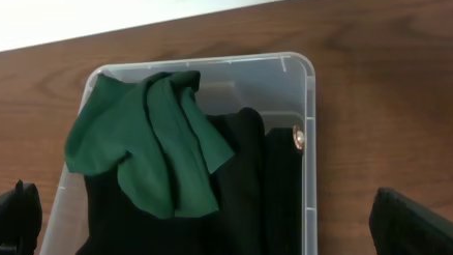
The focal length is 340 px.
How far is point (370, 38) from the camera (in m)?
0.465
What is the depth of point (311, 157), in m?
0.305
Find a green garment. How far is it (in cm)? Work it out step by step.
Location: (142, 131)
Edge pixels: (146, 79), (151, 213)
Span in the image = sqrt((151 - 146)**2 + (213 - 79)**2) = 134 px
True span ~ 13.7 cm
Distance = focal length * true span / span in the image = 340 * 13.7 / 134 = 34.8 cm
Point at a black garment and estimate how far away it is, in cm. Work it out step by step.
Location: (282, 157)
Edge pixels: (264, 203), (301, 203)
Span in the image = 301 - 264 = 37 px
True span ~ 3.4 cm
Distance = focal length * true span / span in the image = 340 * 3.4 / 37 = 31.2 cm
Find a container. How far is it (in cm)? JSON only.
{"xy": [266, 82], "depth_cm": 39.5}
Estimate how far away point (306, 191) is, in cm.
29.6
